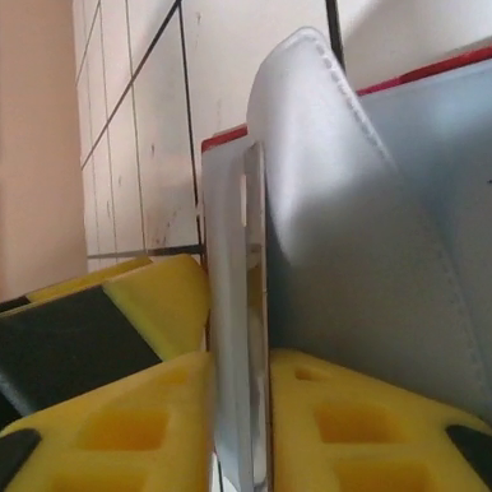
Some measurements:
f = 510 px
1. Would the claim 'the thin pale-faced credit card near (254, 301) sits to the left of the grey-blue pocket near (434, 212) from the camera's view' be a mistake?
no
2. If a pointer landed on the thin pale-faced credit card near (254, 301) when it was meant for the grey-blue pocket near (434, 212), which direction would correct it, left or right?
right
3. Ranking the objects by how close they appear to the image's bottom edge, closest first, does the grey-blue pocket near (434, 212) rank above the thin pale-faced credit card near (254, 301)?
no
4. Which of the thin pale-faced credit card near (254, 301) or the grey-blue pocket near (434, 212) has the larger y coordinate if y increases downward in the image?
the thin pale-faced credit card
